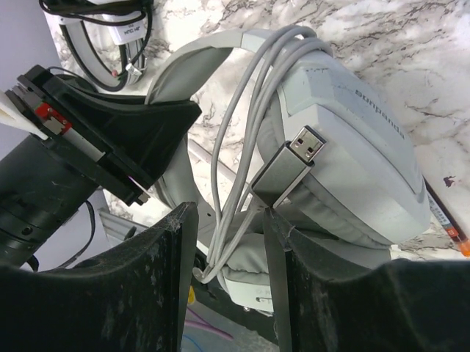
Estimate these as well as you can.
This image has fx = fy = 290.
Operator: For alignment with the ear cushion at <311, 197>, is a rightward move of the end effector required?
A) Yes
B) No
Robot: A) Yes
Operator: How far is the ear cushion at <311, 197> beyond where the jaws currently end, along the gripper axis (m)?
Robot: 0.009m
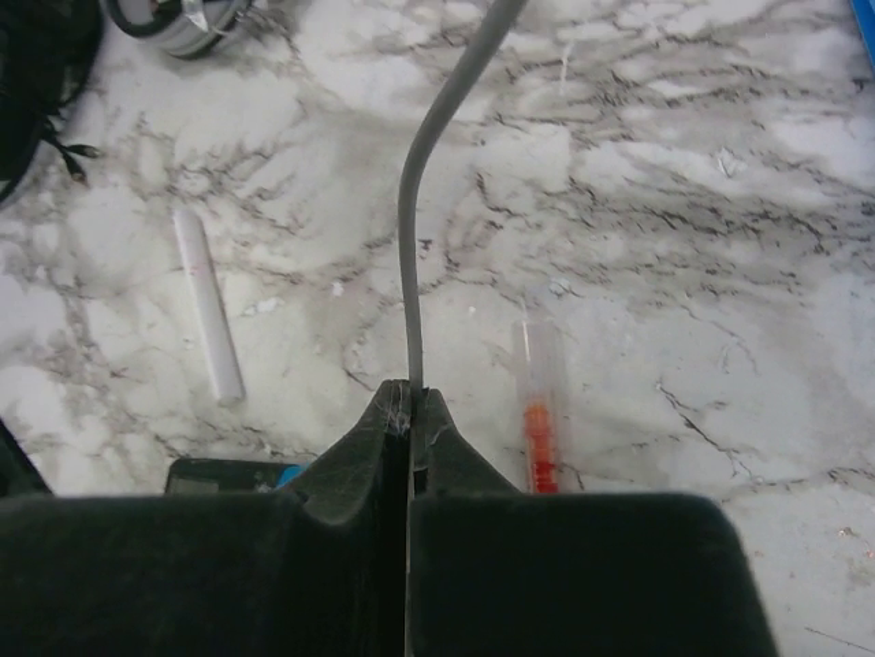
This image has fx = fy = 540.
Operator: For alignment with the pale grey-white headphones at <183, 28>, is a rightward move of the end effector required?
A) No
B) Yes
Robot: A) No
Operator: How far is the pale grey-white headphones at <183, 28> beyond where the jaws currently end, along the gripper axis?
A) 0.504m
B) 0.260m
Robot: B) 0.260m
